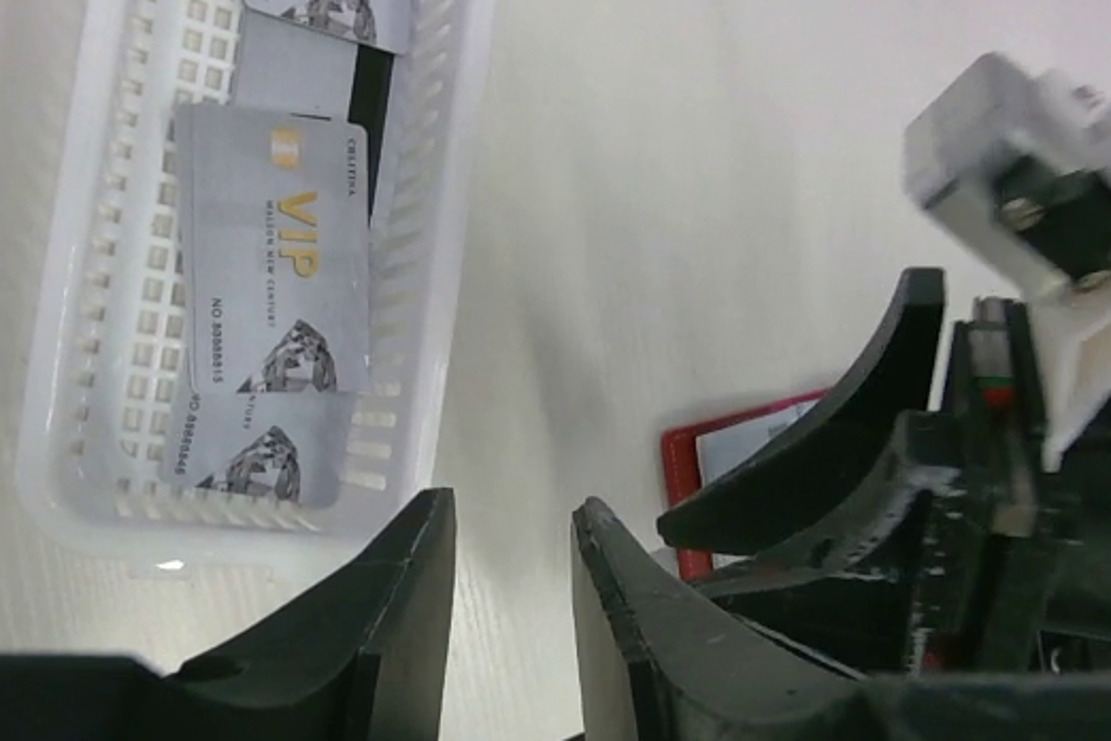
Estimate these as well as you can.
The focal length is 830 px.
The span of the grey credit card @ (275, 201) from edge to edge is 55 millimetres.
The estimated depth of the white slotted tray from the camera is 243 millimetres.
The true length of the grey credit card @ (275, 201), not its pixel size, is 85 millimetres.
